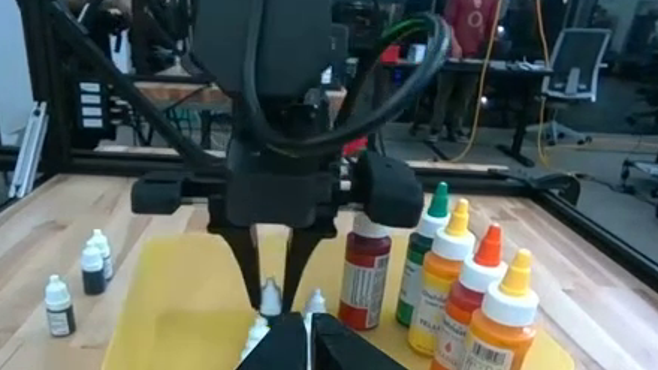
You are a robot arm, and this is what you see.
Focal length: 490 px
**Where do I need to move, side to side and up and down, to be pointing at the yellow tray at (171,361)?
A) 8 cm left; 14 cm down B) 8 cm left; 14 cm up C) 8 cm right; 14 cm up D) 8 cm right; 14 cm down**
A

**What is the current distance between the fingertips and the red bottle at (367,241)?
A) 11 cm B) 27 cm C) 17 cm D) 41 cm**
B

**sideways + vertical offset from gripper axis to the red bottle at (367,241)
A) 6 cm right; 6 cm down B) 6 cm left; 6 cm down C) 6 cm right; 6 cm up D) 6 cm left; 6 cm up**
A

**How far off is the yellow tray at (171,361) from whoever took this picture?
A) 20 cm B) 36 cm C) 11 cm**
B

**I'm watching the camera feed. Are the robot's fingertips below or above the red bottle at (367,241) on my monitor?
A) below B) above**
A

